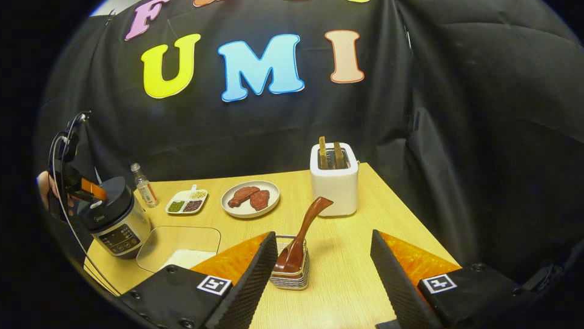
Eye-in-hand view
The z-distance from the camera to the ribbed chopstick holder at (290, 280) is 28.8 cm.
The estimated depth of the pale wood-grain worktop at (335, 302) from the camera is 26.5 cm.
A straight line from the boxy white toaster at (335, 180) to pixel (323, 59) would be 61.3 cm long.
Pixel (323, 59) is at a depth of 71.6 cm.
In camera coordinates, the boxy white toaster at (335, 180) has a depth of 45.7 cm.
